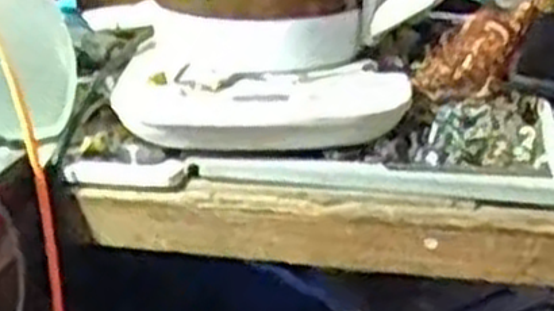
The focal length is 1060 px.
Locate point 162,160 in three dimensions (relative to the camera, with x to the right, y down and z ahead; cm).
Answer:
(-6.3, 0.3, 59.0)

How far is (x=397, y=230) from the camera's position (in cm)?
53.6

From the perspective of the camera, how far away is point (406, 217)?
0.537m

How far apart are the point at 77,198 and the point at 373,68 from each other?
0.614 ft

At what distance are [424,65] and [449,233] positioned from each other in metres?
0.119

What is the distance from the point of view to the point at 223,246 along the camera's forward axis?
1.857ft

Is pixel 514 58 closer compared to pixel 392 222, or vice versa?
pixel 392 222

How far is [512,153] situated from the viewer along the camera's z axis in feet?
1.878

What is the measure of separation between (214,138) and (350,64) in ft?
0.341

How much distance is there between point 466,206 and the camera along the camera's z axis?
1.765ft

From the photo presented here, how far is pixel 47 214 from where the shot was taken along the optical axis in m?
0.569

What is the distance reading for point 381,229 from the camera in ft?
1.764

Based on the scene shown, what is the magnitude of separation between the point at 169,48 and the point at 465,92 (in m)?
0.176

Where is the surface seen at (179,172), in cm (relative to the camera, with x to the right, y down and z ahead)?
(-5.3, 0.9, 57.8)

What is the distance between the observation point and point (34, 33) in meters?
0.616

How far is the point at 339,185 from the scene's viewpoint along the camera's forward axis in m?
0.554

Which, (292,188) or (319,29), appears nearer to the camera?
(292,188)

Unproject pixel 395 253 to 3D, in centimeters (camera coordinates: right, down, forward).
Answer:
(5.8, 4.9, 54.2)

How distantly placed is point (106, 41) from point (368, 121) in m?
0.240

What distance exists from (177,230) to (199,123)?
59 mm

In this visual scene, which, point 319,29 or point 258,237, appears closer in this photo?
point 258,237
